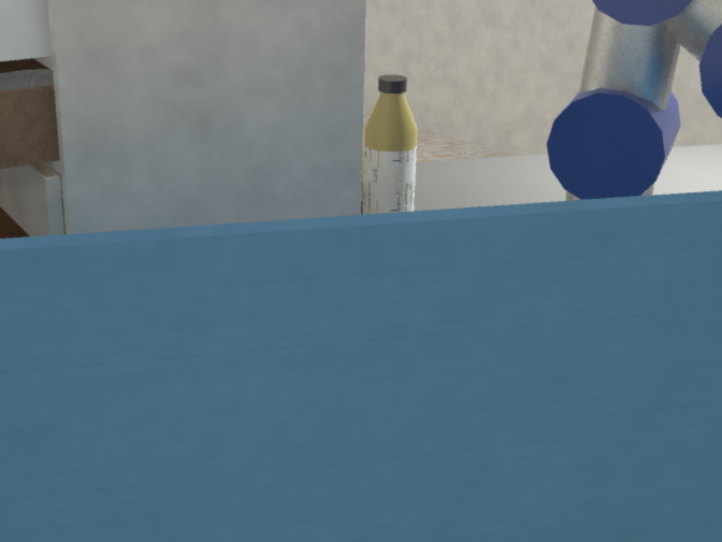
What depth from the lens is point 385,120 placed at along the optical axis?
47.44 inches

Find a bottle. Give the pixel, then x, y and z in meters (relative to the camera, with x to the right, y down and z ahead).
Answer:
(390, 151), at (0.031, -0.124, 1.210)

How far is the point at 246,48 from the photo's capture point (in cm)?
95.9

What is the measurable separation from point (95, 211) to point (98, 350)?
0.23 metres

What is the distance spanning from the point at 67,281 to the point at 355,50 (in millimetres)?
406

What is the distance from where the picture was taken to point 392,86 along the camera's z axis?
119.7 centimetres

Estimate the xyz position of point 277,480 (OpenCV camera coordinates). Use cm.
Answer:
(-5.8, 14.5, 80.3)

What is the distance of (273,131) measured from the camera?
3.281 feet

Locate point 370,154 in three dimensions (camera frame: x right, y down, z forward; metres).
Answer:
(0.010, -0.122, 1.222)

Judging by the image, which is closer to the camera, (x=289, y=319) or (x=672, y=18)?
(x=289, y=319)

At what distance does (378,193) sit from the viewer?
123.1 cm

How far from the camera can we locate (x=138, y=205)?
95.4 cm

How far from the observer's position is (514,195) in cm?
141.7

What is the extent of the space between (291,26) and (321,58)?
0.139 ft

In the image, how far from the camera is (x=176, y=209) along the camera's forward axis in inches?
38.37

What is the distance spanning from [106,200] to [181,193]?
66mm
